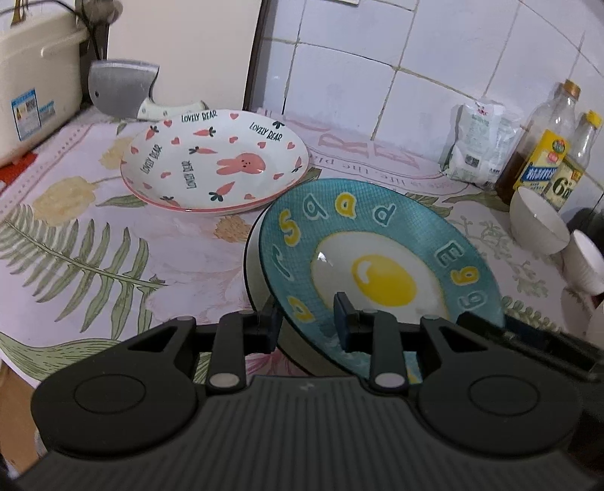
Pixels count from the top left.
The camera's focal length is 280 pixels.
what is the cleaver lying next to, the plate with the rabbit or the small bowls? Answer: the plate with the rabbit
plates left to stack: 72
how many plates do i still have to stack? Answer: 72 plates
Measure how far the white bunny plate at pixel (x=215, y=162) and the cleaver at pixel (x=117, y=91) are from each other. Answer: 10 inches
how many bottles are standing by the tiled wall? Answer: two bottles
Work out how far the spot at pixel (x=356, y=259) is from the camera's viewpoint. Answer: 9 inches
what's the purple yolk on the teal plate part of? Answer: the yolk is actually yellow, and it's part of a fried egg picture.
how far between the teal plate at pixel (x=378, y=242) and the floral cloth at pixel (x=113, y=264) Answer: 9 inches
